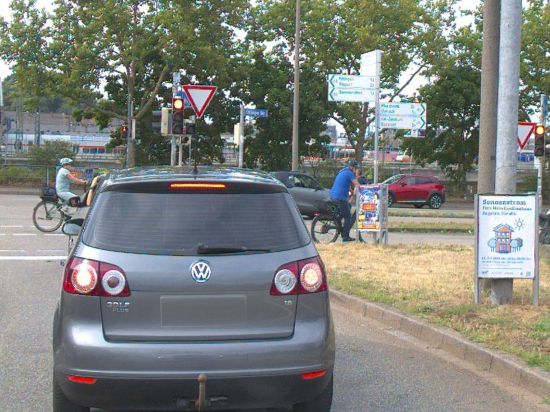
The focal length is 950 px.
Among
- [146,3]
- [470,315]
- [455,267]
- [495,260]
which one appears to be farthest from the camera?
[146,3]

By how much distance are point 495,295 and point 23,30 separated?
35.3 metres

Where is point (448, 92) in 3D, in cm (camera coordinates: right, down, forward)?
(907, -569, 4937)

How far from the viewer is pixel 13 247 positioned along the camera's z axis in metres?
18.1

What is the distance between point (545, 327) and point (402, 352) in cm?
130

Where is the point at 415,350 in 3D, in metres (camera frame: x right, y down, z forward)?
(1.26, 1.23, 8.52)

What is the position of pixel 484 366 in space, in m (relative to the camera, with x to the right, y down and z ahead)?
(1.71, 1.25, 7.76)

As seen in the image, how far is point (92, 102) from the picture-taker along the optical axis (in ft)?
145

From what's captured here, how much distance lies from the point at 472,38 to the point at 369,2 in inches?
299

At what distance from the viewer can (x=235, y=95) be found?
48632mm

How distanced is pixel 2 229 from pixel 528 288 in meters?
14.5

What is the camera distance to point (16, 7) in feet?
142

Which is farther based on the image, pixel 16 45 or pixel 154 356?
pixel 16 45

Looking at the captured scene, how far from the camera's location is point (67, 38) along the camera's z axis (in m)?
43.0

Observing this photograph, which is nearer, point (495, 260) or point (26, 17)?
point (495, 260)

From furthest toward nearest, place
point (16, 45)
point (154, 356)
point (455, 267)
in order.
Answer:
point (16, 45) → point (455, 267) → point (154, 356)

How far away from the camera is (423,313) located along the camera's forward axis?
968cm

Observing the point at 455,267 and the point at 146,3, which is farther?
the point at 146,3

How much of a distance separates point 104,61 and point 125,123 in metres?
5.91

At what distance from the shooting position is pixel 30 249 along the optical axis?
18004 mm

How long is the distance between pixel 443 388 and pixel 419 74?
159 ft

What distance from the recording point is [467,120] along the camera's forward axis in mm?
50196

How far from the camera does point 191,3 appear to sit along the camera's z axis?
4193 centimetres
